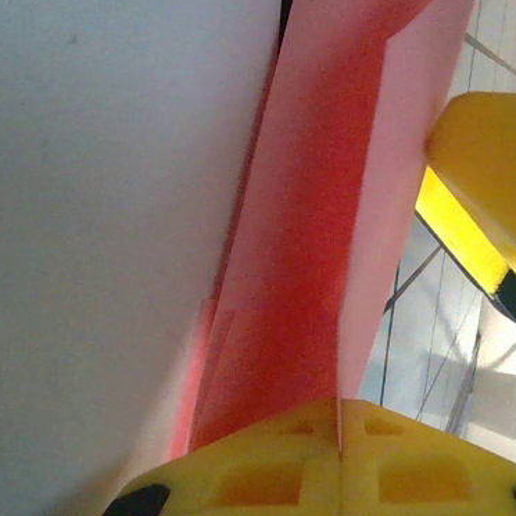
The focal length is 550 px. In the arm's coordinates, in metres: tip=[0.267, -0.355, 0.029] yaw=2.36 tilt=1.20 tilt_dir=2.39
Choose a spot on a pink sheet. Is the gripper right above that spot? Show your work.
Pink sheet: pixel (375, 25)
Going straight down, the gripper lands at: (269, 407)
Gap right in the picture ≈ 0.042 m
Gap up in the picture ≈ 0.061 m
Picture right, in the arm's axes = (cos(yaw), sin(yaw)) = (cos(2.36), sin(2.36)) = (-0.710, 0.704)
Picture up, in the arm's axes = (-sin(yaw), cos(yaw)) = (-0.704, -0.710)
Move = gap right × picture right + gap up × picture up = 0.042 × (-0.710, 0.704) + 0.061 × (-0.704, -0.710) = (-0.073, -0.014) m
New position = tip + move = (0.267, -0.355) + (-0.073, -0.014) = (0.194, -0.369) m
Length of the move = √((-0.073)² + (-0.014)²) = 0.074 m
Lined up (within 0.02 m)? 0.074 ≥ 0.02, so no
